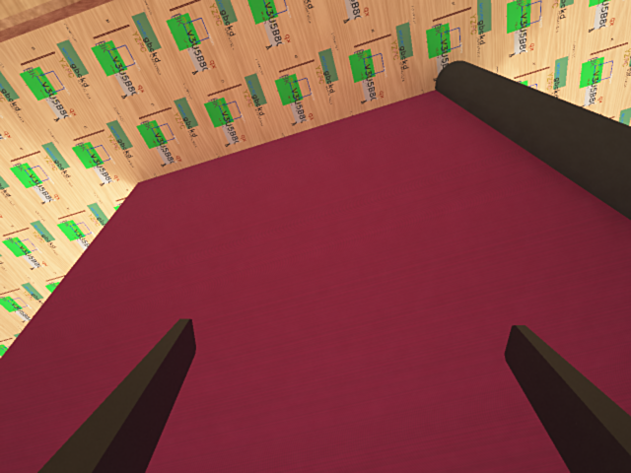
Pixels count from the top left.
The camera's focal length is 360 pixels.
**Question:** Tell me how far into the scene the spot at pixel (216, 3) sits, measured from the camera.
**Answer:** 27.4 inches

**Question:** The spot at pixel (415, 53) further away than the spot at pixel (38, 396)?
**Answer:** yes

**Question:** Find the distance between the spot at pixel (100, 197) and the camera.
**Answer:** 35.6 inches

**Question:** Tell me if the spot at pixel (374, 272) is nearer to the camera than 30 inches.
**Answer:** yes

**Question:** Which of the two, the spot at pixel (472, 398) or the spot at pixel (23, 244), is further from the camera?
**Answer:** the spot at pixel (23, 244)

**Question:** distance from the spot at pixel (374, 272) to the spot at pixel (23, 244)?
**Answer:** 40.0 inches

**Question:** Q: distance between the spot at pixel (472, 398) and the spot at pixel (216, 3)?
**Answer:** 30.4 inches

